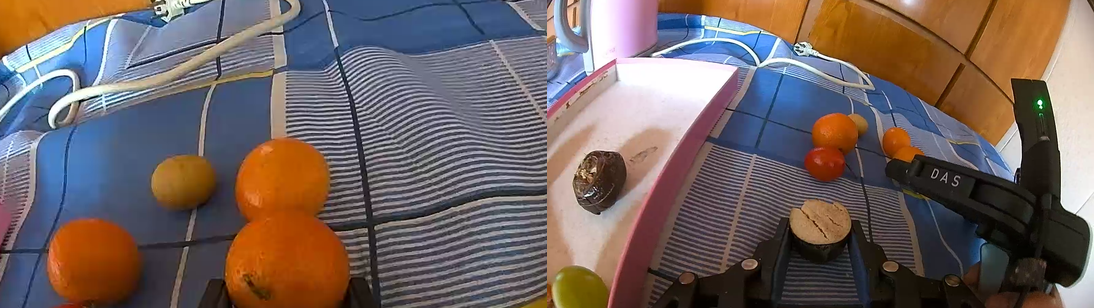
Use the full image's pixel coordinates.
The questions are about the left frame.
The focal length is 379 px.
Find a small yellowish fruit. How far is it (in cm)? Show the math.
Pixel: (183, 181)
Opposite edges: (150, 184), (216, 181)
Apparent size = sqrt((216 - 150)**2 + (184 - 181)**2) = 66 px
Physical size ~ 3.0 cm
Distance = focal length * physical size / apparent size = 379 * 3.0 / 66 = 17.2 cm
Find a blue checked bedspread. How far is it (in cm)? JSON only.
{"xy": [509, 159], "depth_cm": 13.7}
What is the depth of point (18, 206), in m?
0.207
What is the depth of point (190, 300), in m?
0.139
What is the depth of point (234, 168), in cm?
17.6
